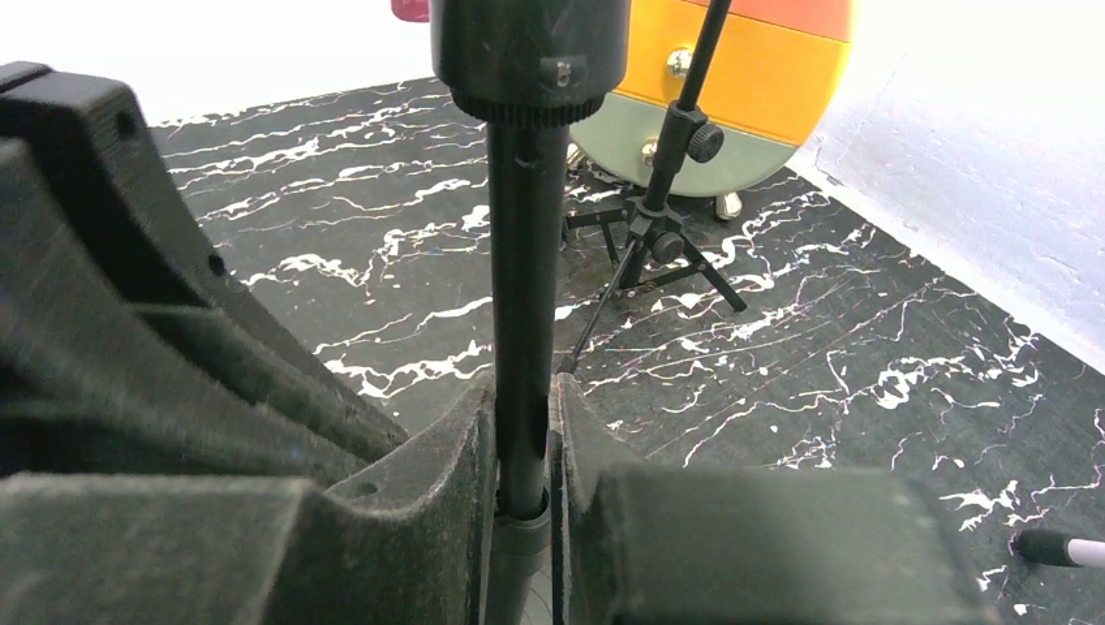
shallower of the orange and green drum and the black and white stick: the black and white stick
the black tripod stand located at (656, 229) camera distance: 14.5 inches
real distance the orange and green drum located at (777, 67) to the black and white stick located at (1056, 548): 13.7 inches
